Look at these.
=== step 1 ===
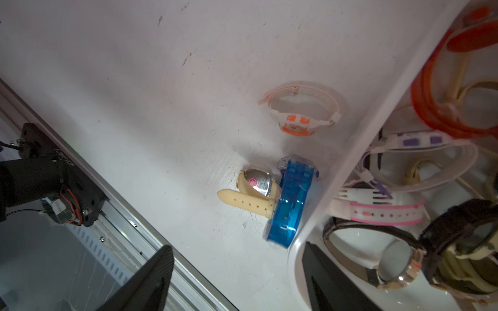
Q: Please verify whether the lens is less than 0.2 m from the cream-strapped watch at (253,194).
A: Yes
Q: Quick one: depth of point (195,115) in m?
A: Depth: 0.214 m.
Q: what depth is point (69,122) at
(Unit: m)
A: Maybe 0.283 m.
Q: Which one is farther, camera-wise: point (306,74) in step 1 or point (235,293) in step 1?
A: Point (235,293) in step 1 is more distant.
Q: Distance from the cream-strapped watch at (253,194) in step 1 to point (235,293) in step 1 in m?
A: My estimate is 0.168 m.
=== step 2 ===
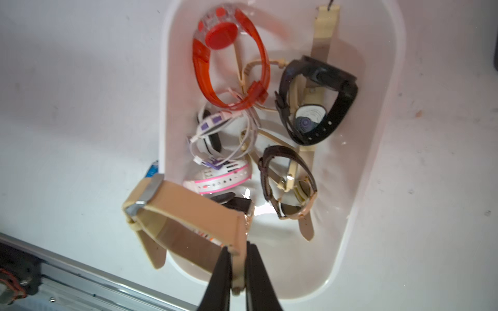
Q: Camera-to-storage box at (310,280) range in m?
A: Estimated at 0.165 m.
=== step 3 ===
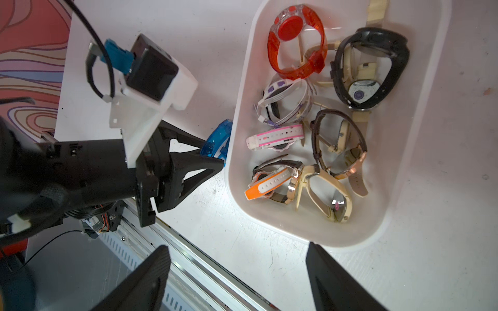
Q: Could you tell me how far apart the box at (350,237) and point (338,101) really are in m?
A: I'd say 0.146 m.
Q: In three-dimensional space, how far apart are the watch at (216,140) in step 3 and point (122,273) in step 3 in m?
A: It comes to 0.374 m.
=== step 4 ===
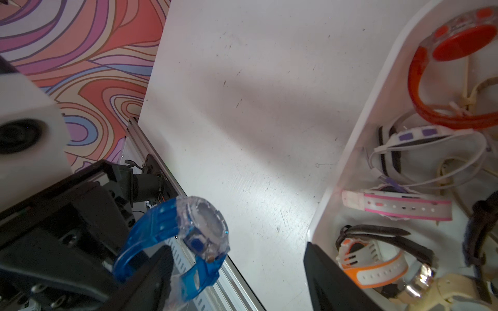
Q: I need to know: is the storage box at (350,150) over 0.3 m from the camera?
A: No
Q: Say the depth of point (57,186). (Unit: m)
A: 0.123 m.
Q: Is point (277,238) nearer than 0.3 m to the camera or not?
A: Yes
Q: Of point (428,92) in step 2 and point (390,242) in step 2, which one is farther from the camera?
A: The farther one is point (390,242) in step 2.
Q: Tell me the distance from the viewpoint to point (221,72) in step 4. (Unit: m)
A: Roughly 0.342 m from the viewpoint.
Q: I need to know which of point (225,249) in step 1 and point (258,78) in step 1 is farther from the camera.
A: The farther one is point (225,249) in step 1.
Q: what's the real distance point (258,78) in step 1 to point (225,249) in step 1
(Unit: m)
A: Somewhere around 0.202 m.
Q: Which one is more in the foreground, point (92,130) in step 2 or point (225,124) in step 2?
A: The closer one is point (225,124) in step 2.
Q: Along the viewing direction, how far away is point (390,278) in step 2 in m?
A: The camera is 0.214 m from point (390,278) in step 2.
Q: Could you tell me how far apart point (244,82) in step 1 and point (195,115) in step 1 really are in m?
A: Looks like 0.070 m.
